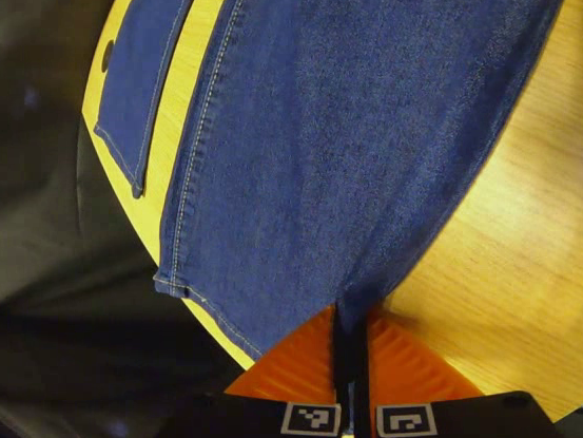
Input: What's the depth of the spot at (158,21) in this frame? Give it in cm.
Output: 27.3 centimeters
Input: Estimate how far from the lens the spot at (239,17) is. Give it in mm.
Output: 180 millimeters
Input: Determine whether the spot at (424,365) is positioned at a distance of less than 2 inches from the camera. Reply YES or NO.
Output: NO
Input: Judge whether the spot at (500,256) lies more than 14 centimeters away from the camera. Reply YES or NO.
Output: NO
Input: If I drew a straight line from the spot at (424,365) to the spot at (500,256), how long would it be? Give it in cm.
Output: 5.0 centimeters
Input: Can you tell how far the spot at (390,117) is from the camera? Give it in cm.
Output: 12.2 centimeters
